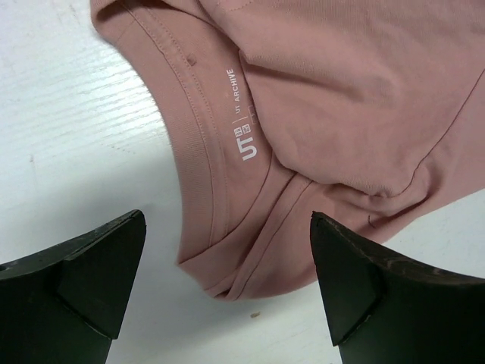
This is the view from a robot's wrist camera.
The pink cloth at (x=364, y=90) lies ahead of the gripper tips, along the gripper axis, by 7.7 centimetres.
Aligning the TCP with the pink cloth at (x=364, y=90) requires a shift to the right.
